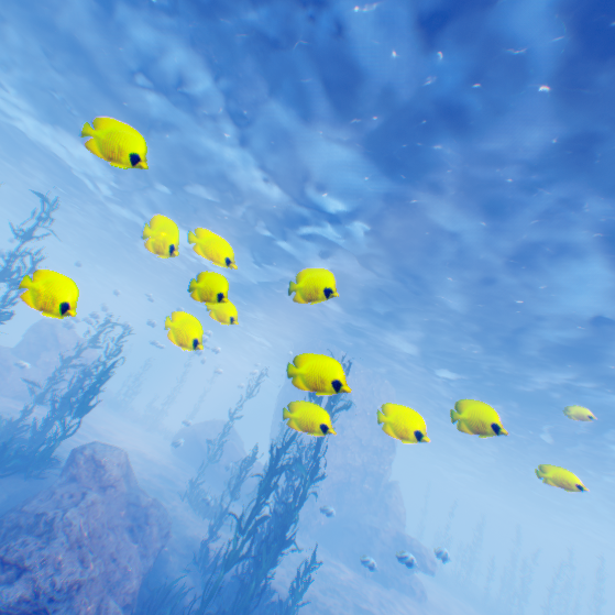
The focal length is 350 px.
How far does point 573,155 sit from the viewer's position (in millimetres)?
7962

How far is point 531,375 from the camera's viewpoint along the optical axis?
1747cm

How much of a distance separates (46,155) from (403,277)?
23.1 meters

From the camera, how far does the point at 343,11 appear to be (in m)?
7.76

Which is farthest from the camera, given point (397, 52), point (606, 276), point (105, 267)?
point (105, 267)

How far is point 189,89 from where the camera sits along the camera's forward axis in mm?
11941

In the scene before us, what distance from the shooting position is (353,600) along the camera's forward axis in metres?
15.5

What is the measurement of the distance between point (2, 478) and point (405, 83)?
15.3 metres

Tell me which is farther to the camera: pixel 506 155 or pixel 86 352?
pixel 86 352

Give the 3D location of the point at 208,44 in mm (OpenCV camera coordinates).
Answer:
(-2783, -7437, 10114)

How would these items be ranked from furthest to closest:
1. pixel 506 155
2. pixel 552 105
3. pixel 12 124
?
pixel 12 124 > pixel 506 155 > pixel 552 105

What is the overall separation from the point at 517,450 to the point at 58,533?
3283 cm

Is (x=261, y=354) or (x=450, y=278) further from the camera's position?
(x=261, y=354)

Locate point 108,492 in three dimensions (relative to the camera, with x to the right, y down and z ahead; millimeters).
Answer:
(-6112, 5685, 10952)

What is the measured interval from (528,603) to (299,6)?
3668 inches

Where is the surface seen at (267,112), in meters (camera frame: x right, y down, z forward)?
(-1.23, -6.13, 11.18)

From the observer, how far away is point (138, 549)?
10.1 meters

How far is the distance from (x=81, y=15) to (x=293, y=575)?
71.7ft

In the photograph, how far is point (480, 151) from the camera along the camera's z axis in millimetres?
8937

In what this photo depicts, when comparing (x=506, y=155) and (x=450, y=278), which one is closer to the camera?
(x=506, y=155)

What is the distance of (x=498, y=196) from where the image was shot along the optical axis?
977cm

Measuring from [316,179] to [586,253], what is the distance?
8.78 m

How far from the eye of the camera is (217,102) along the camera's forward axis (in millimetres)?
11855
